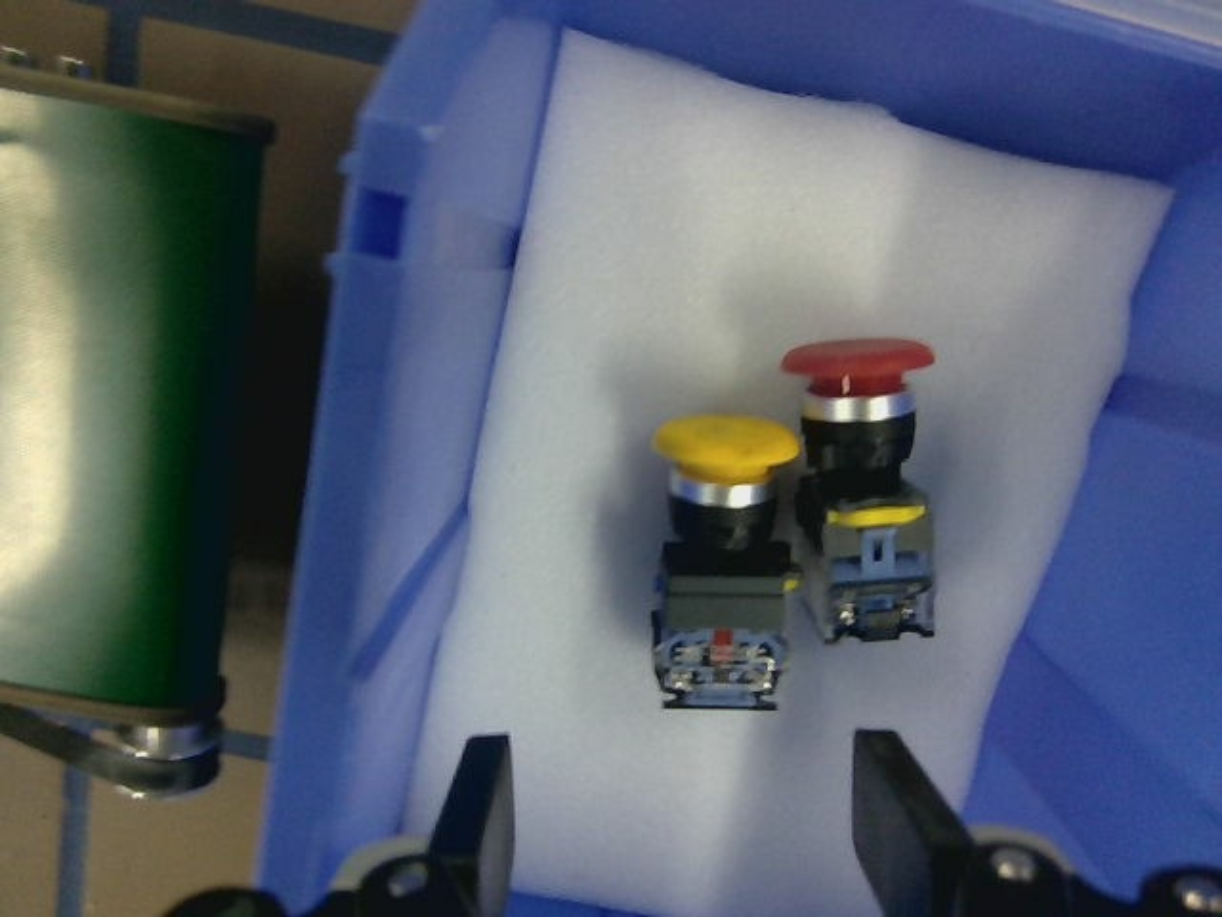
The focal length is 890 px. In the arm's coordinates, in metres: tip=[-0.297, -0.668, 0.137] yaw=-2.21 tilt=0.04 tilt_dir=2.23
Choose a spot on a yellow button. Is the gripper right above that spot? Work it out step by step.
Yellow button: pixel (715, 447)
Spot straight below the gripper: (662, 631)
Offset right in the picture ≈ 0.014 m
Offset up in the picture ≈ 0.049 m
Picture right, in the arm's axes = (cos(yaw), sin(yaw)) = (cos(-2.21), sin(-2.21)) = (-0.597, -0.803)
Picture up, in the arm's axes = (-sin(yaw), cos(yaw)) = (0.803, -0.597)
Move = offset right × picture right + offset up × picture up = 0.014 × (-0.597, -0.803) + 0.049 × (0.803, -0.597) = (0.031, -0.040) m
Goal = tip + move = (-0.297, -0.668) + (0.031, -0.040) = (-0.266, -0.708) m
Distance to move = √(0.031² + (-0.040)²) = 0.051 m
Lined up (within 0.02 m)? 0.051 ≥ 0.02, so no
